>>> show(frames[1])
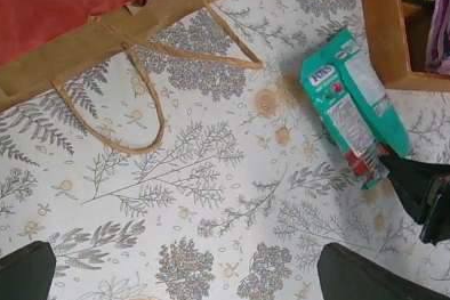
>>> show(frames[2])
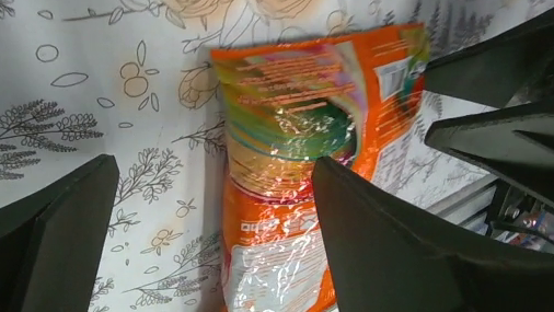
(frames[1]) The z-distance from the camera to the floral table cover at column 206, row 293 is 407 mm.
